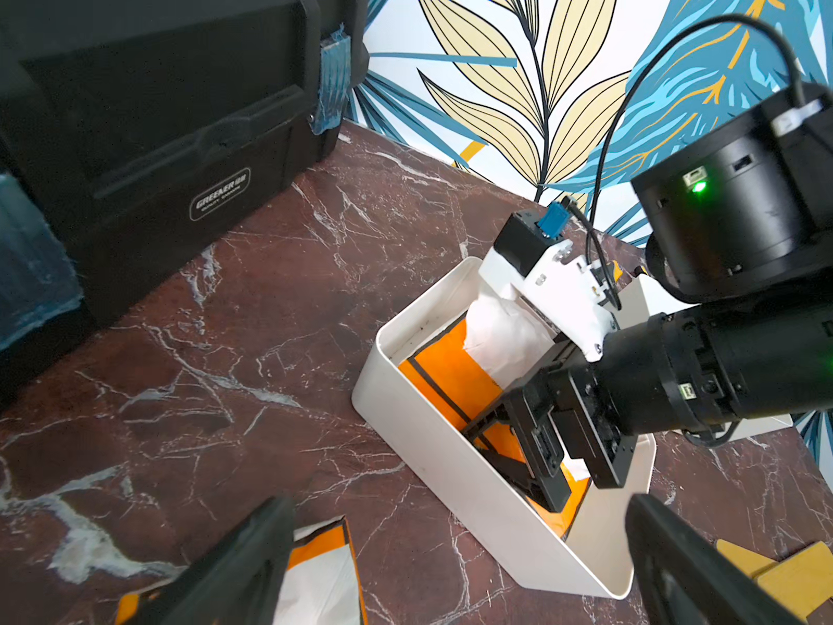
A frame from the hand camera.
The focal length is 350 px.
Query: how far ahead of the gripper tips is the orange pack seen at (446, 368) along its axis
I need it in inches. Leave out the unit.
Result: 6.3
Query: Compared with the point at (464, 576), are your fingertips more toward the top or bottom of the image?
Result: top
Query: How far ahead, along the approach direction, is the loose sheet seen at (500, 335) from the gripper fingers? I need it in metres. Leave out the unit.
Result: 0.174
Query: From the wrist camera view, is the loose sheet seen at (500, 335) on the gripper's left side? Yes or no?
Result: no
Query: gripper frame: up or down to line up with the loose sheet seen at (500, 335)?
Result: down
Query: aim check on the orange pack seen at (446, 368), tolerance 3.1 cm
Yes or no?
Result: no
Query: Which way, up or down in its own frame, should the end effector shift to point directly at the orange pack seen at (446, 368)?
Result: down
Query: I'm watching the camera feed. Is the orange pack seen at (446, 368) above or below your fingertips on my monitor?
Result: above
